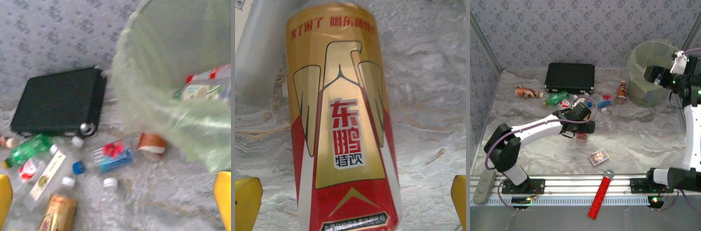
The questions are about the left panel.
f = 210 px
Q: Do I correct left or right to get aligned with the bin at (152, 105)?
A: right
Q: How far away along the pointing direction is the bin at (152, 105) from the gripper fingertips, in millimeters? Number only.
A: 118
